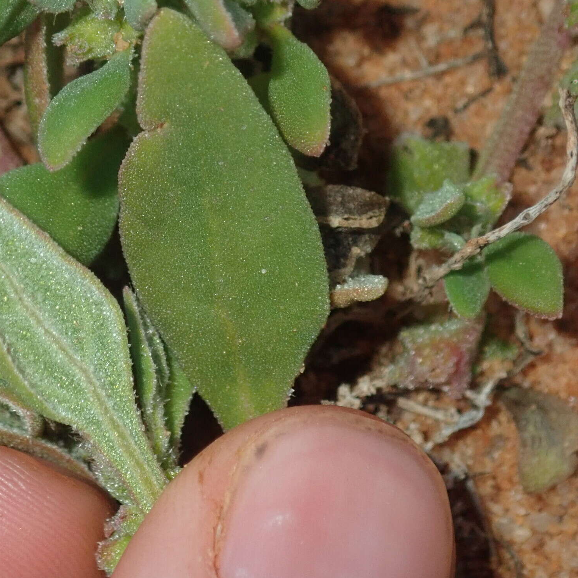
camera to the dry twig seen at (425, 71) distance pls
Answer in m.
0.092 meters

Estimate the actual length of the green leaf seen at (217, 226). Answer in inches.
1.0 inches

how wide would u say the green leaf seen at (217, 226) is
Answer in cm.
1.1 centimeters

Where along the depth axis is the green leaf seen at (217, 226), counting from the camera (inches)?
2.7 inches

